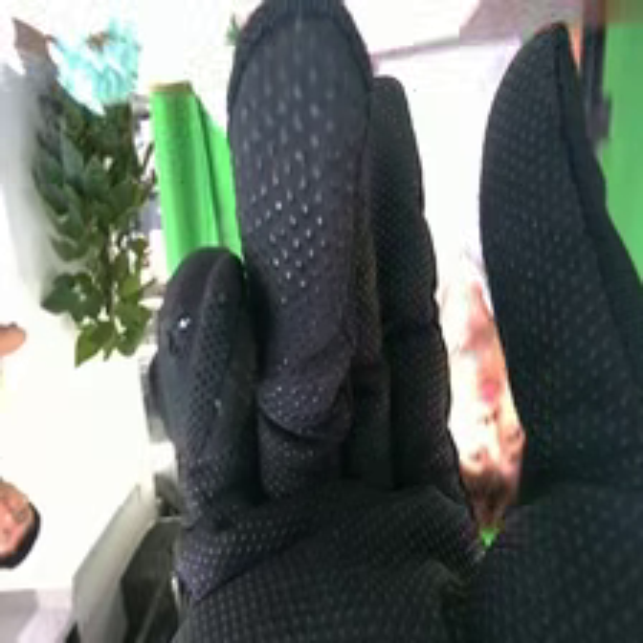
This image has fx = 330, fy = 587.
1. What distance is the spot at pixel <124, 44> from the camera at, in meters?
0.184m.
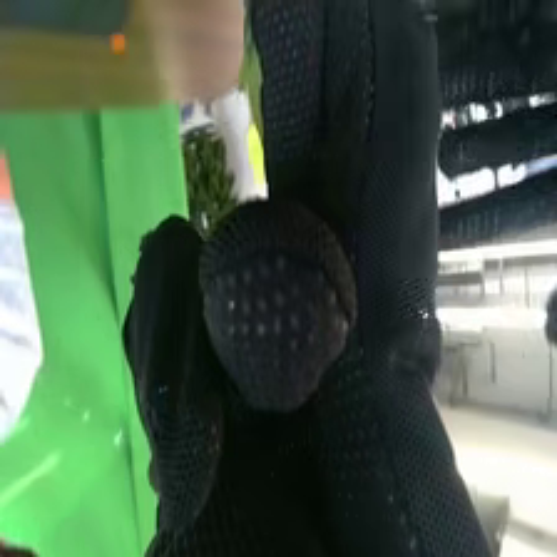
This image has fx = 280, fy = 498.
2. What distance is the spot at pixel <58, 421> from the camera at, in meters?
0.835m.
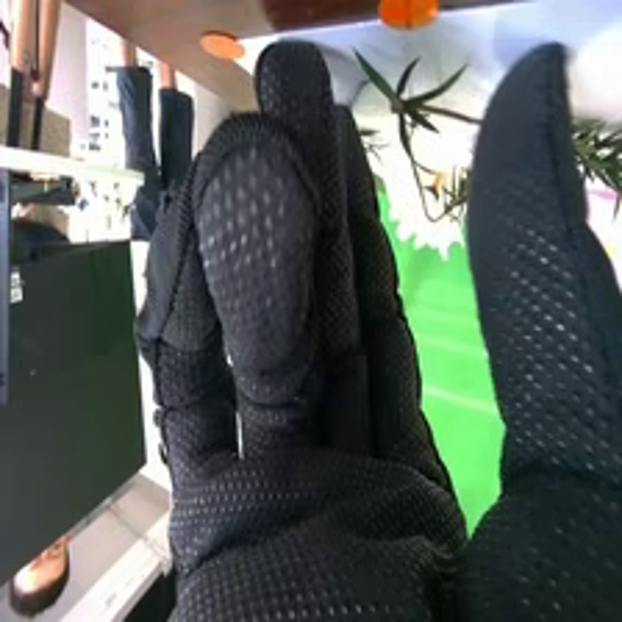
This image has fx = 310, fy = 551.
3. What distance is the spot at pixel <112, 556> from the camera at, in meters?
2.572m.
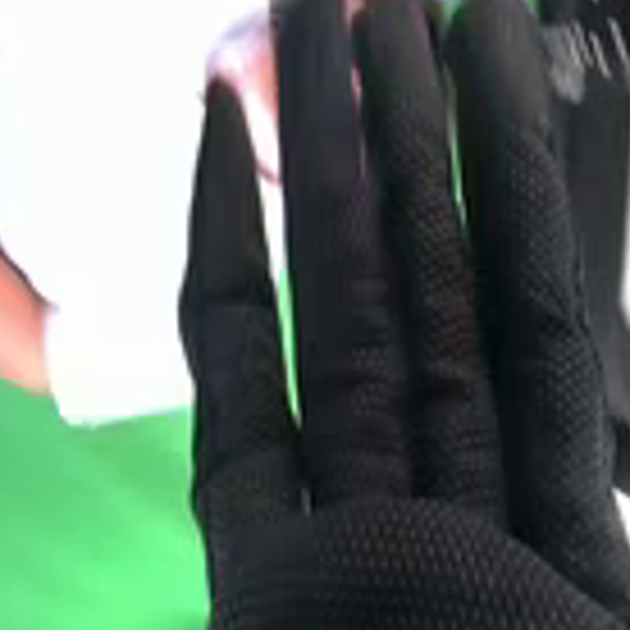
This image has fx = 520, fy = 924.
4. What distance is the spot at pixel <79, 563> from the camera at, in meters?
1.299m.
